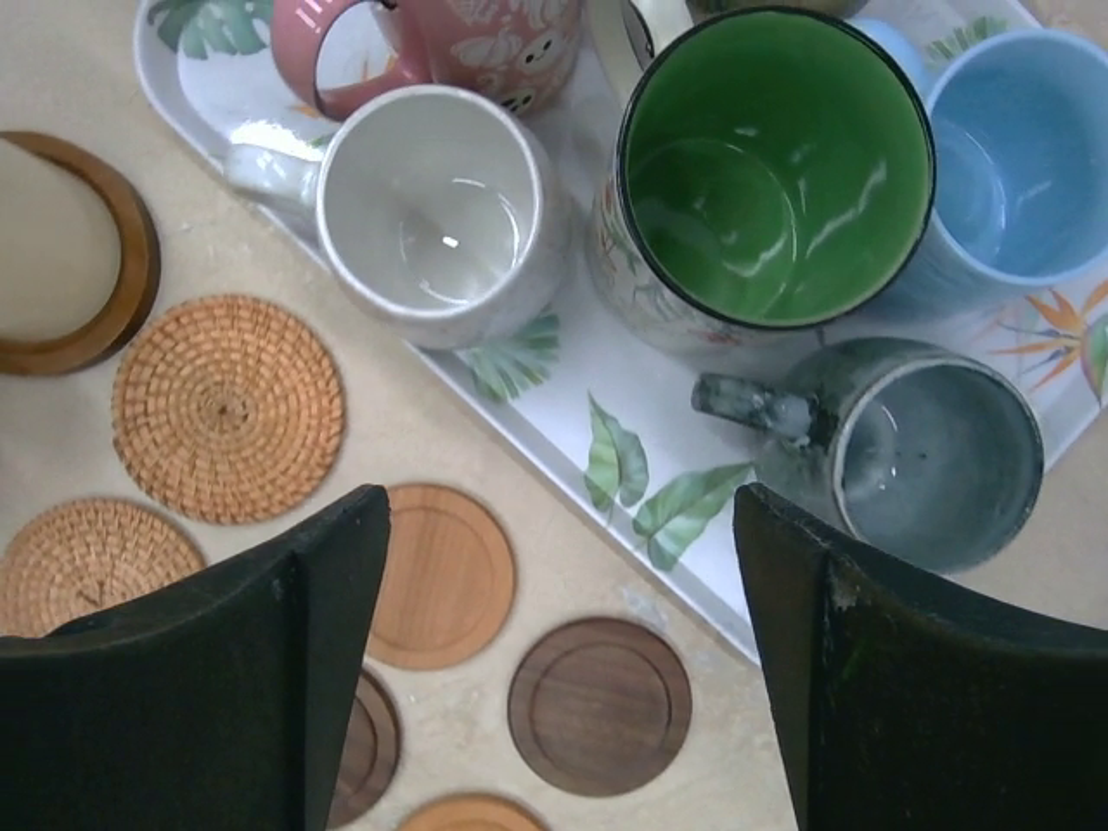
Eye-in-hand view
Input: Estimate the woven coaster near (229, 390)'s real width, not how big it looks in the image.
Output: about 4.2 inches
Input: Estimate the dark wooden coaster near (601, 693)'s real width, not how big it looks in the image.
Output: about 3.5 inches
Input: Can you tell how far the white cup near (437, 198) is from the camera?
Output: about 12.1 inches
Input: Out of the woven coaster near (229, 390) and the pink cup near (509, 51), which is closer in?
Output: the pink cup
